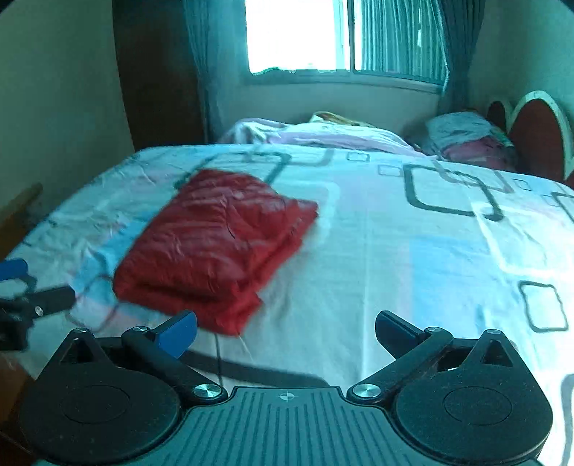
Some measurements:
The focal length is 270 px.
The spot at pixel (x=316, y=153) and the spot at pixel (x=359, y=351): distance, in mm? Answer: Somewhere around 640 mm.
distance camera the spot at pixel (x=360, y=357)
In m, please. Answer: About 0.277 m.
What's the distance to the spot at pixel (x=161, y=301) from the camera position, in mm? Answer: 328 mm, roughly.
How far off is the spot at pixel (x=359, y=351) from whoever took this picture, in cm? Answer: Somewhere near 28.4 cm.
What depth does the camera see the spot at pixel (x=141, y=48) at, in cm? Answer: Around 181.6 cm.
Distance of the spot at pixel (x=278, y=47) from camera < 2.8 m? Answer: yes
